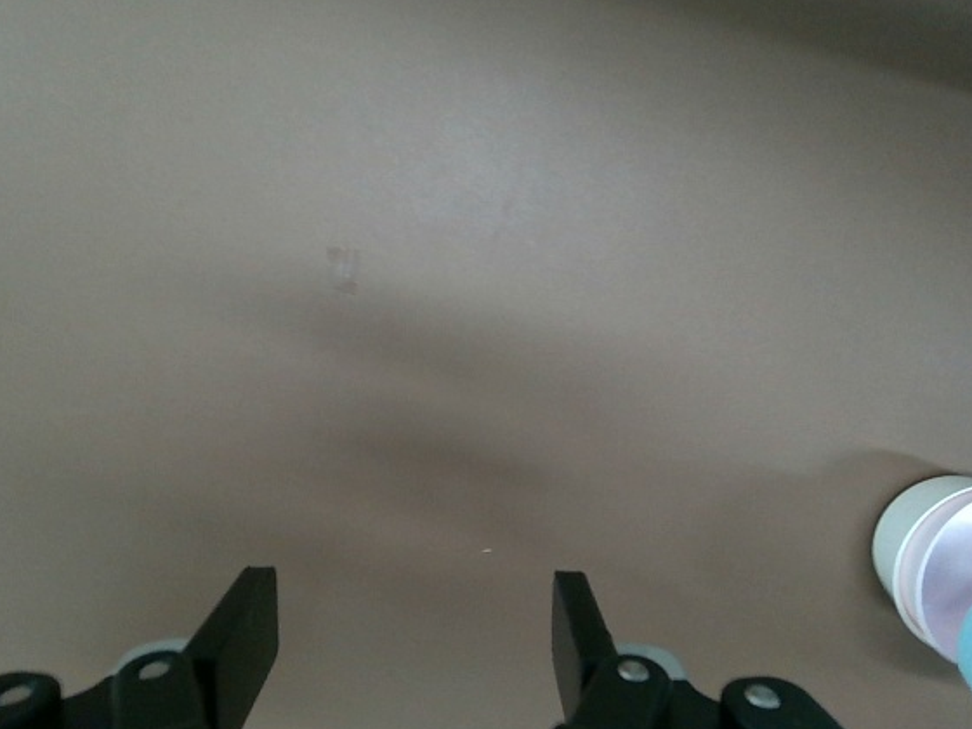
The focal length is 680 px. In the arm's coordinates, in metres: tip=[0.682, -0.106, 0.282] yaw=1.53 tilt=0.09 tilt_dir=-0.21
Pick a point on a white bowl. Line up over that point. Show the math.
White bowl: pixel (912, 530)
Spot straight below the gripper: (448, 356)
Error right in the picture ~ 0.300 m
Error up in the picture ~ -0.111 m
Picture right, in the arm's axes = (cos(yaw), sin(yaw)) = (cos(1.53), sin(1.53)) = (0.041, 0.999)
Picture up, in the arm's axes = (-sin(yaw), cos(yaw)) = (-0.999, 0.041)
Move = error right * picture right + error up * picture up = 0.300 * (0.041, 0.999) + (-0.111) * (-0.999, 0.041) = (0.123, 0.295) m
New position = tip + move = (0.682, -0.106) + (0.123, 0.295) = (0.805, 0.189) m
Distance to move = sqrt(0.123**2 + 0.295**2) = 0.320 m
Lined up already (within 0.02 m)? 0.320 >= 0.02, so no
